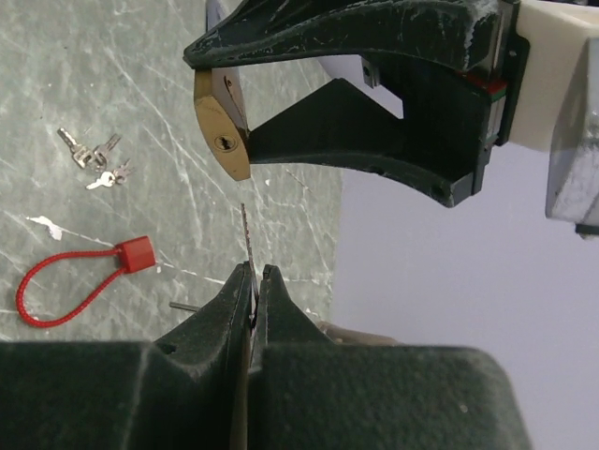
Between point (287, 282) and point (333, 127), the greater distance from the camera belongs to point (287, 282).
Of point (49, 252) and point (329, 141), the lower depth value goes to point (329, 141).
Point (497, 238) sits 73.1 cm from the camera.
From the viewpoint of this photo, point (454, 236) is 76.7 cm away.
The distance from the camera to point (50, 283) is 35.1 cm.
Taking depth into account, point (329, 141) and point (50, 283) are 29.4 cm apart.
